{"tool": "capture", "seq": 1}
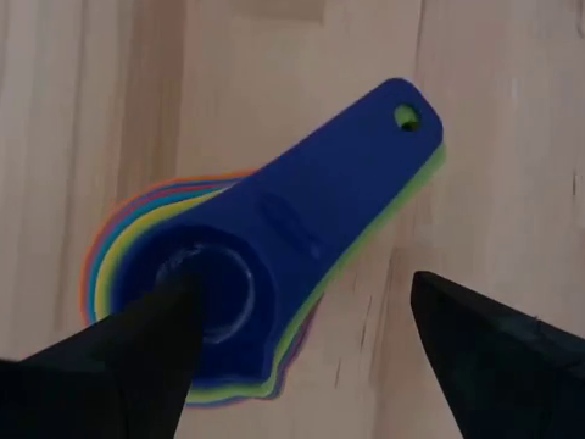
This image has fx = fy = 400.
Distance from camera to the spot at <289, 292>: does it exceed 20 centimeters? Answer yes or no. No.
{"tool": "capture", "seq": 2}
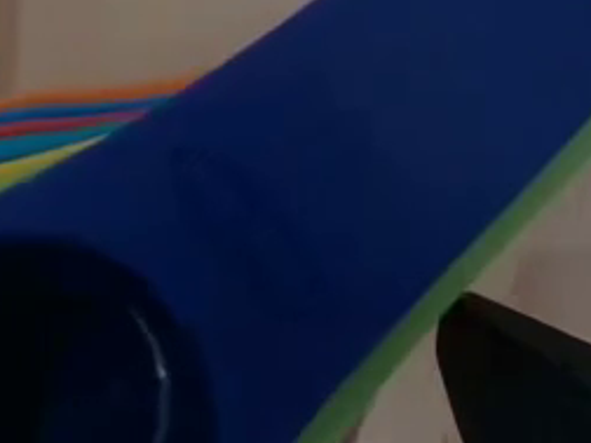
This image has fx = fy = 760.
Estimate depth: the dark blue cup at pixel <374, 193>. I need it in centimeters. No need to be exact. 9 centimeters.
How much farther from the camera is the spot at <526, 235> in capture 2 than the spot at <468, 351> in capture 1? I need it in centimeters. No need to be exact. 8 centimeters.
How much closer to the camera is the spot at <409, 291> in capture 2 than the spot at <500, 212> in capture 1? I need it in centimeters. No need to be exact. 11 centimeters.
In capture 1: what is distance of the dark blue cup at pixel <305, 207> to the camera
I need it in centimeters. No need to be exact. 12 centimeters.
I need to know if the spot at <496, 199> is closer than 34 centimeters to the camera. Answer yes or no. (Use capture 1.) Yes.
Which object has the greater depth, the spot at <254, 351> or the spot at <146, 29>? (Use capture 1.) The spot at <146, 29>.
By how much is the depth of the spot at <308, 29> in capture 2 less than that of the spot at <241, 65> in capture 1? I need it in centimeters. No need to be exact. 10 centimeters.
